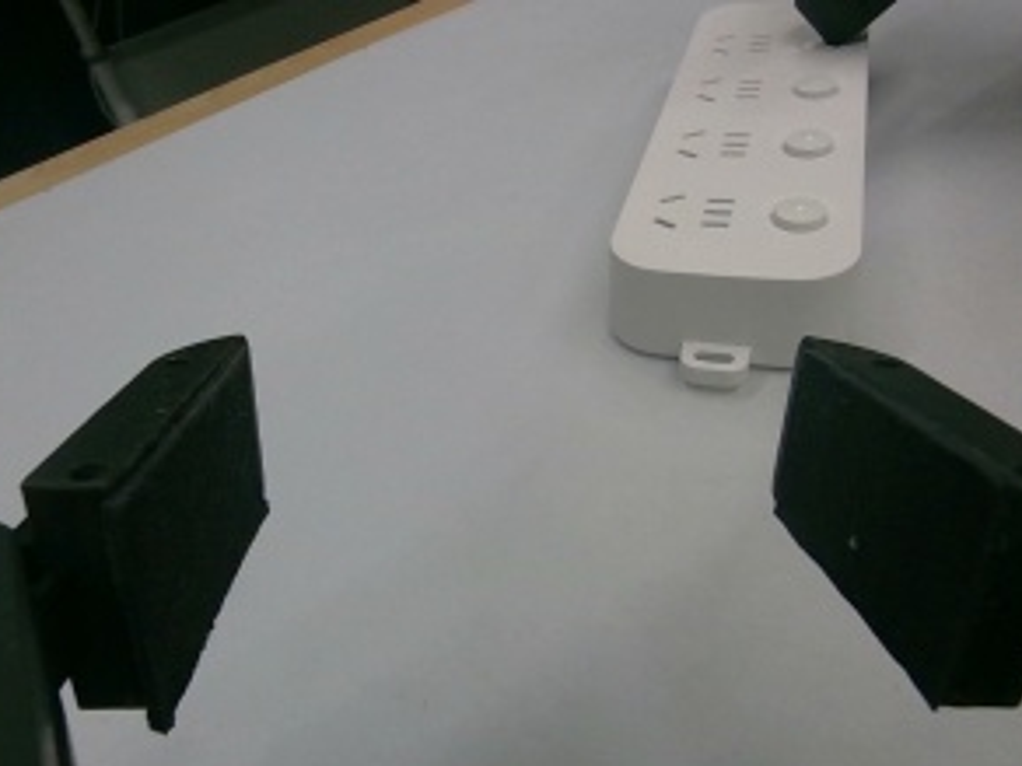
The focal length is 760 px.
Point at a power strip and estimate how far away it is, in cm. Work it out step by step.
Position in the image: (736, 243)
Edge pixels: (638, 171), (860, 222)
Size in pixels = √((860 - 638)² + (222 - 171)²) = 228 px
Real size ≈ 7.1 cm
Depth = focal length · real size / size in pixels = 760 · 7.1 / 228 = 23.7 cm
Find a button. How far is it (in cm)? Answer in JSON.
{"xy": [796, 215], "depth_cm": 21.9}
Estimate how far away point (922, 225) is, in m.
0.257
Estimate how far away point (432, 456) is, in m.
0.223
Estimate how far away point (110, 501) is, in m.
0.071
